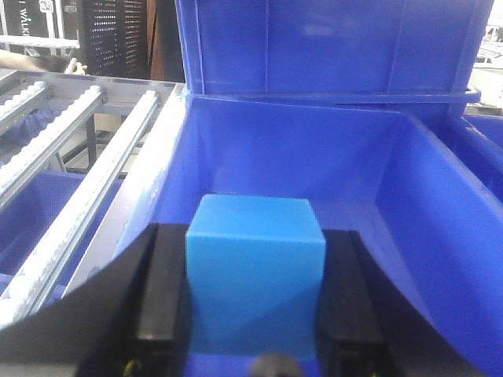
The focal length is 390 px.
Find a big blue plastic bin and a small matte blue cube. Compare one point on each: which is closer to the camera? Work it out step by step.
Big blue plastic bin: at (424, 204), depth ≈ 51.3 cm
Small matte blue cube: at (255, 271), depth ≈ 9.7 cm
Compare the depths: 9.7 < 51.3
Answer: small matte blue cube
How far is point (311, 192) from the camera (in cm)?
66.5
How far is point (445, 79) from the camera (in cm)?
61.5
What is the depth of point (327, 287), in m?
0.093
